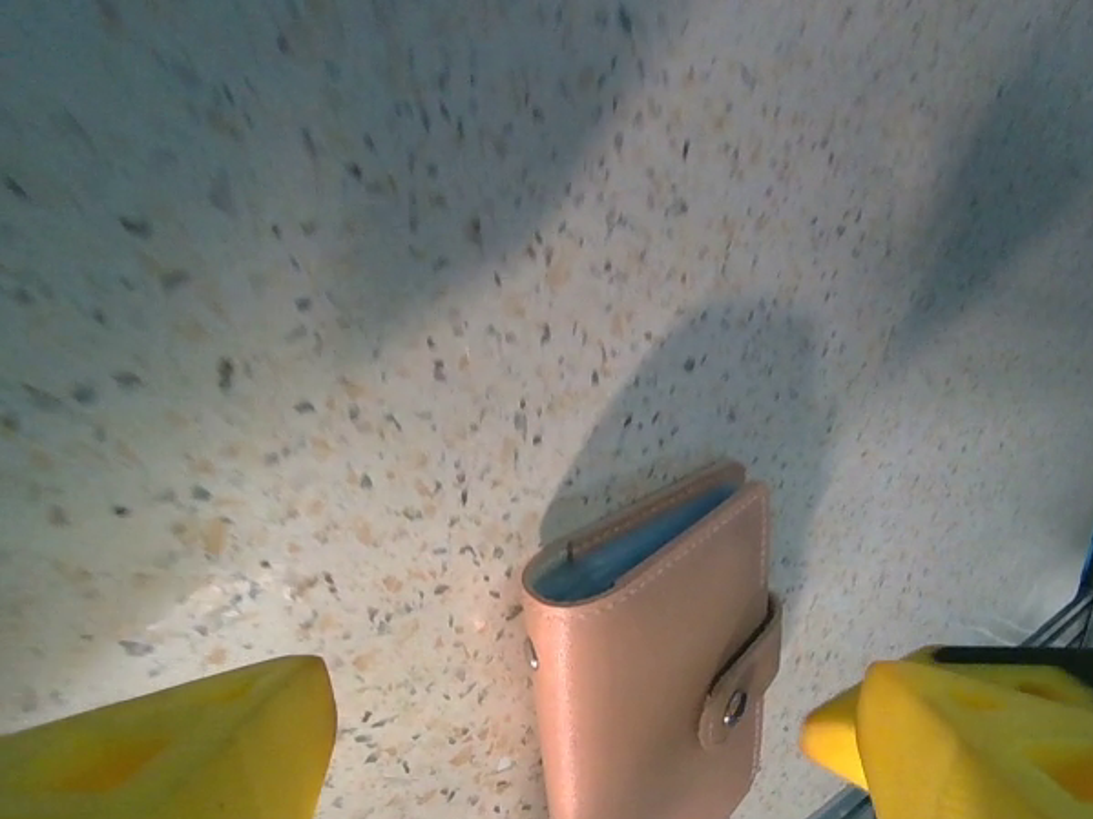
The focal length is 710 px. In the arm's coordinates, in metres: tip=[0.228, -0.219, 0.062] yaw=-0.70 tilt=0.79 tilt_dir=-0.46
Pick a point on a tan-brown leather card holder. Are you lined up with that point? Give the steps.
Tan-brown leather card holder: pixel (650, 610)
Spot straight below the gripper: (397, 565)
Error right in the image ≈ 0.043 m
Error up in the image ≈ -0.017 m
Image right, in the arm's axes = (cos(yaw), sin(yaw)) = (cos(-0.70), sin(-0.70)) = (0.765, -0.644)
Image up, in the arm's axes = (-sin(yaw), cos(yaw)) = (0.644, 0.765)
Move = error right × image right + error up × image up = 0.043 × (0.765, -0.644) + (-0.017) × (0.644, 0.765) = (0.022, -0.041) m
Target = tip + move = (0.228, -0.219) + (0.022, -0.041) = (0.250, -0.260) m
Distance to move = √(0.022² + (-0.041)²) = 0.047 m
Lined up (within 0.02 m)? 0.047 ≥ 0.02, so no
